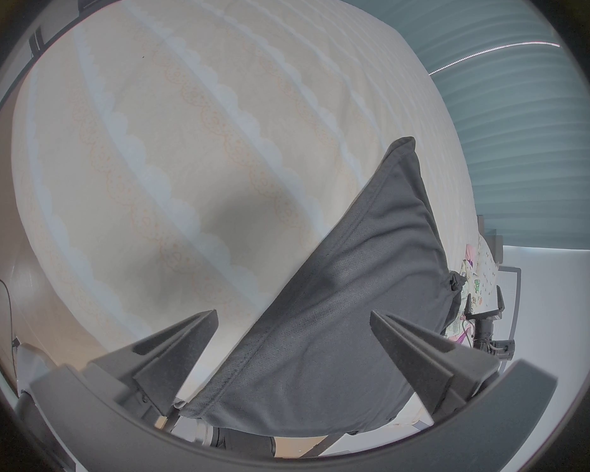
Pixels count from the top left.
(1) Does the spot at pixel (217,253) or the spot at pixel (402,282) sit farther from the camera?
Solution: the spot at pixel (402,282)
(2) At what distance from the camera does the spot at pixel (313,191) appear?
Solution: 13.4 cm
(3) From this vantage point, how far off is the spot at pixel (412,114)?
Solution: 24.7 cm
